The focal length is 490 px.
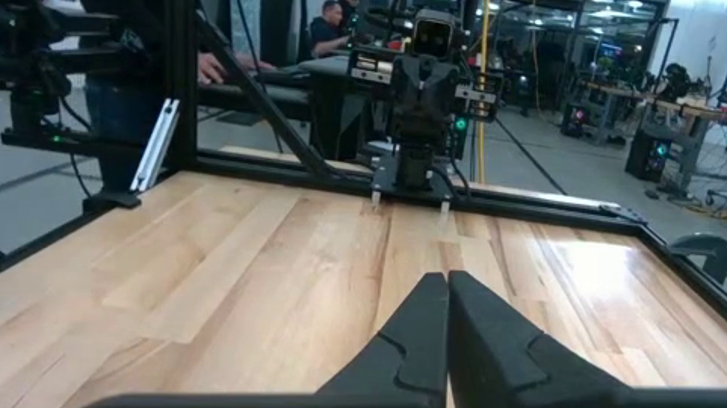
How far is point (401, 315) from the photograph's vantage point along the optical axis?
0.08 m

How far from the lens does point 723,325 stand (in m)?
0.50

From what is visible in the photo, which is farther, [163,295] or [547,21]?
[547,21]

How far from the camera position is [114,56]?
79.4cm

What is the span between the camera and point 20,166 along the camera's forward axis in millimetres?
3090

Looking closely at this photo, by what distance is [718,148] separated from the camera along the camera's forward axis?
449.7cm

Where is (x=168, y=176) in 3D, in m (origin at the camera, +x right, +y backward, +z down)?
(-0.289, -0.752, -0.041)

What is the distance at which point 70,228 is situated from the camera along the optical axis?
550 mm

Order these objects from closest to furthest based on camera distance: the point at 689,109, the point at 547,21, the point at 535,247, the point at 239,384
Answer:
1. the point at 239,384
2. the point at 535,247
3. the point at 689,109
4. the point at 547,21

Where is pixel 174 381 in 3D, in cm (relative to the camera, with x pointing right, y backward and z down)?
(-13.0, -34.6, 12.3)

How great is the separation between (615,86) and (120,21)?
19.283ft

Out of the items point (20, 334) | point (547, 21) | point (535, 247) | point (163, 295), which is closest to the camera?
point (20, 334)

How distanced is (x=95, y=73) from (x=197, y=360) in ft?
2.05

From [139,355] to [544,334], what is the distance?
363 millimetres

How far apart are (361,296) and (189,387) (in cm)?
18.4

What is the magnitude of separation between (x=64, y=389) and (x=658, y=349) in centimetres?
48.9

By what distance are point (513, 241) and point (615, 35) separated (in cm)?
584.3

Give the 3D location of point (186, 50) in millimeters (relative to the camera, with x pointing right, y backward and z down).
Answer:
(-251, -720, -219)

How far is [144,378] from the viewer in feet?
1.13

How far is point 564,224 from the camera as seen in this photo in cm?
74.3

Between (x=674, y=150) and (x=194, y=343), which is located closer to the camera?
(x=194, y=343)

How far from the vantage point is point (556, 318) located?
0.48m

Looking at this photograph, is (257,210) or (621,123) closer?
(257,210)
